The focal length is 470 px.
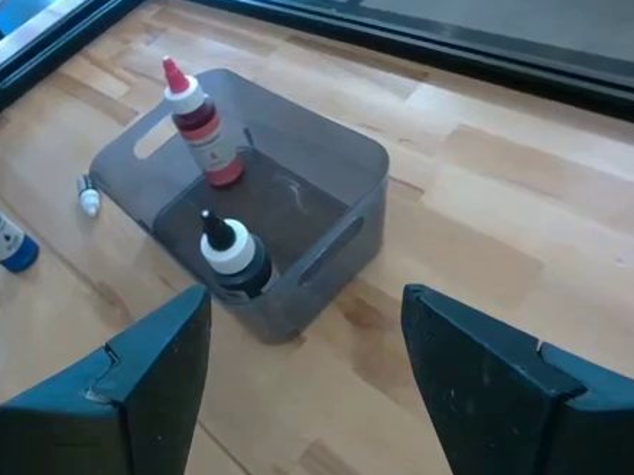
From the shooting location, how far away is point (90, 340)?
35.0cm

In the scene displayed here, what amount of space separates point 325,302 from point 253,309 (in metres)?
0.074

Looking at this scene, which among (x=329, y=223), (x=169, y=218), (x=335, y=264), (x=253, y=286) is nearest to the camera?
(x=253, y=286)

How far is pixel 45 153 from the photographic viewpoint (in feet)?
1.627

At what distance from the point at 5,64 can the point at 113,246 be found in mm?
395

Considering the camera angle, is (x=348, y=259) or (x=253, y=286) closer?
(x=253, y=286)

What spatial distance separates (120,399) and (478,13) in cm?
185.5

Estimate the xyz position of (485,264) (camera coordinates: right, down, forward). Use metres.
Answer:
(0.112, 0.018, 0.325)

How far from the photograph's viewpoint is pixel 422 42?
442 millimetres

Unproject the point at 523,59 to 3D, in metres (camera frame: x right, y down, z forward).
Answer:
(0.170, -0.147, 0.402)

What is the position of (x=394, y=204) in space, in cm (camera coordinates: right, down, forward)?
(5.9, -2.6, 36.7)

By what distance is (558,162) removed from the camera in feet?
1.176

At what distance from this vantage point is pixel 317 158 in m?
0.377

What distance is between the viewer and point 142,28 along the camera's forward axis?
61.1 cm

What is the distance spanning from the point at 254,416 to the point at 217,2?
51.7 centimetres

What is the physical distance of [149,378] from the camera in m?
0.063

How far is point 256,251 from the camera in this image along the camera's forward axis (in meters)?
0.260

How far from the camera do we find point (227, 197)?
0.403m

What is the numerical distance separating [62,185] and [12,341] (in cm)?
17.0

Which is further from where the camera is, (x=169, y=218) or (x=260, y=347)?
(x=169, y=218)

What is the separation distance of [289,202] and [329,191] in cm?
3.4

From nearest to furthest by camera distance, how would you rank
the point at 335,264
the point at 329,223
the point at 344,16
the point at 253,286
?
the point at 253,286 → the point at 335,264 → the point at 329,223 → the point at 344,16

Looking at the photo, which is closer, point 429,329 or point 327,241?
point 429,329
